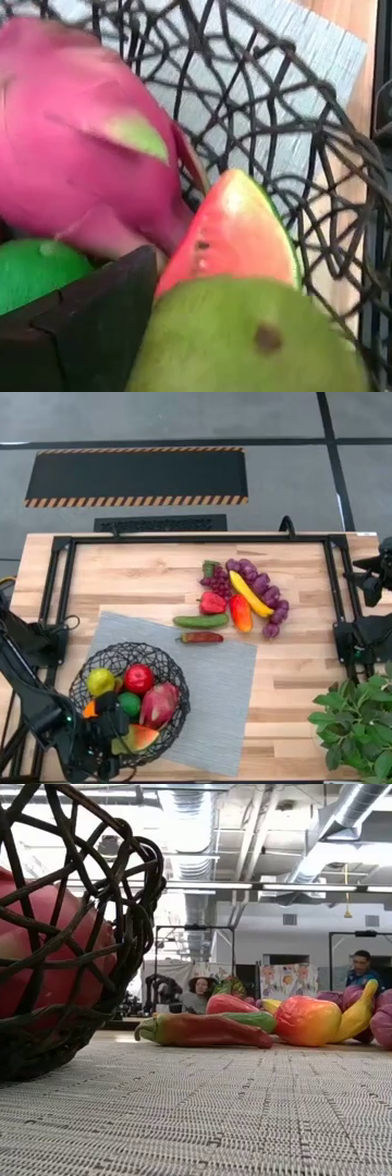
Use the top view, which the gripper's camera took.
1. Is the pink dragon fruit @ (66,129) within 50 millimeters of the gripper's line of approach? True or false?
false
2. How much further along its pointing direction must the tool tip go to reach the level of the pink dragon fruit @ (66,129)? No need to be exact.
approximately 35 millimeters
